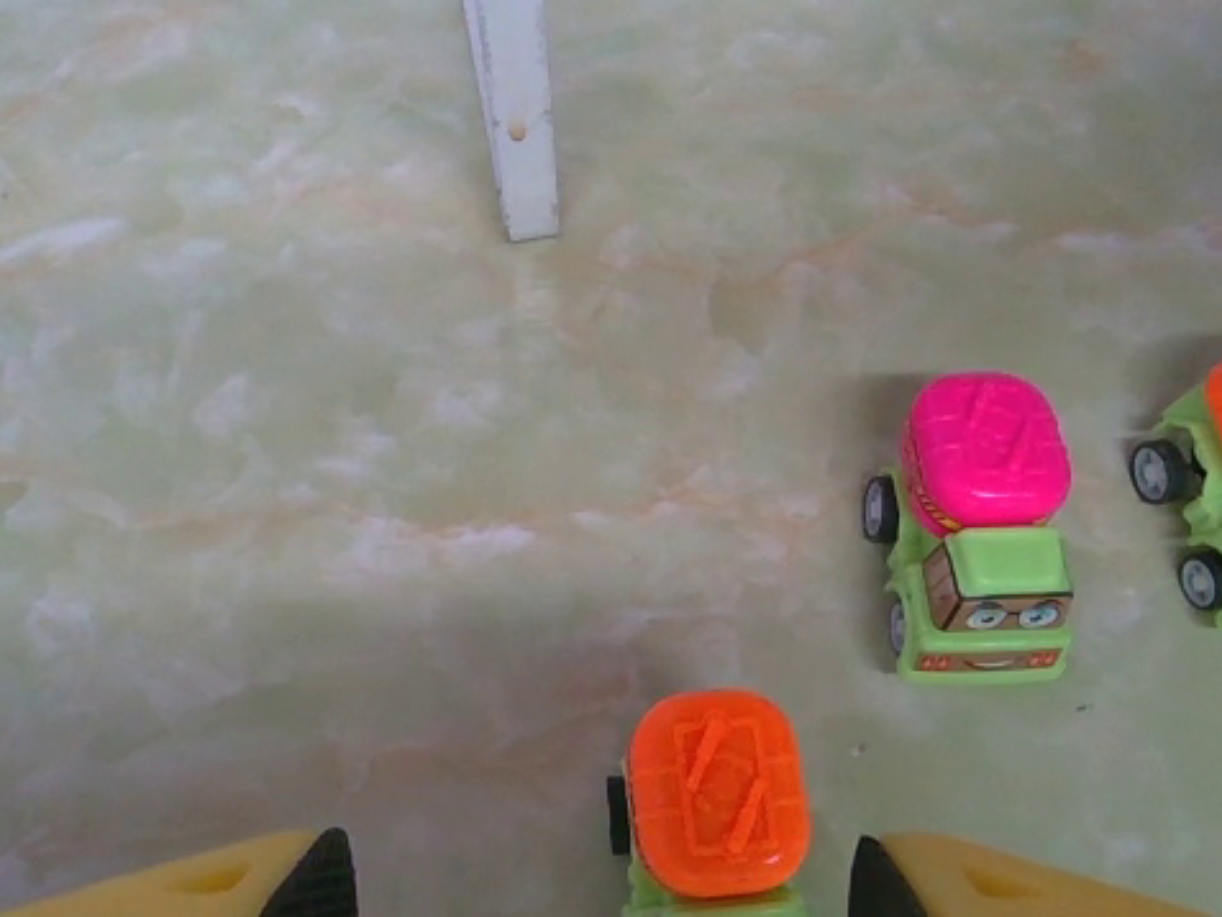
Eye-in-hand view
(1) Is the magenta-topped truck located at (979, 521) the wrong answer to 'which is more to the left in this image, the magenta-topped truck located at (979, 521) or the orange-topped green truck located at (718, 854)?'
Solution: Yes.
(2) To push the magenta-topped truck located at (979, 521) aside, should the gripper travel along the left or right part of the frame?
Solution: Right.
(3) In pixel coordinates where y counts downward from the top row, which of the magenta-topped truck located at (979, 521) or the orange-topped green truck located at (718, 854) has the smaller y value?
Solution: The magenta-topped truck.
